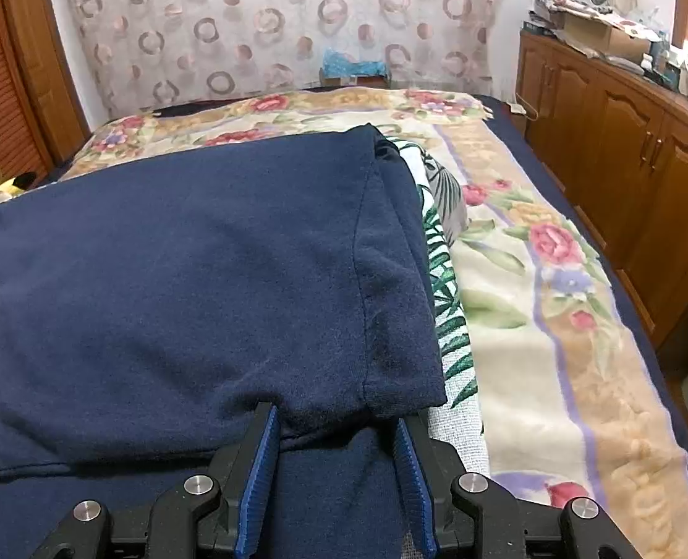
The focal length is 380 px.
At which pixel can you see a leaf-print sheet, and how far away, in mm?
[451, 302], 160 mm

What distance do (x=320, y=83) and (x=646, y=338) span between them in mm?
1781

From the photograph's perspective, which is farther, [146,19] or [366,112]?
[146,19]

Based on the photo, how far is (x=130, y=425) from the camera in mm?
112

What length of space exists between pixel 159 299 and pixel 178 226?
5.5 cm

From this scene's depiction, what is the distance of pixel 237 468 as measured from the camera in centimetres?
7.8

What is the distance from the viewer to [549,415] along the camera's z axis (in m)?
0.37

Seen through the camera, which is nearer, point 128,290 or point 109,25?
point 128,290

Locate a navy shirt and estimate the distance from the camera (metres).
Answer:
(157, 276), 0.163 metres

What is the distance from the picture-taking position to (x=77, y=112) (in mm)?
1670

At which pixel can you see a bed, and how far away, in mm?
[559, 302], 501 mm

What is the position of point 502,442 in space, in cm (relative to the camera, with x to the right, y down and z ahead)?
(17.2, 17.0, 35.5)

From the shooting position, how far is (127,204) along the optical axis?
8.67 inches

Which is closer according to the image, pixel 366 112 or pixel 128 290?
pixel 128 290

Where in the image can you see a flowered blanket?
(528, 251)

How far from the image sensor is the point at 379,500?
3.95 inches

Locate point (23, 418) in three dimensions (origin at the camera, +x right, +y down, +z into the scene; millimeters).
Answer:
(-135, 54, 109)

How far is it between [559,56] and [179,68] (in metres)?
1.85

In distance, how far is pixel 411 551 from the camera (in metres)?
0.09

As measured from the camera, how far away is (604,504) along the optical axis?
0.29m

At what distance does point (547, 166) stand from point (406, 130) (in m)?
1.02
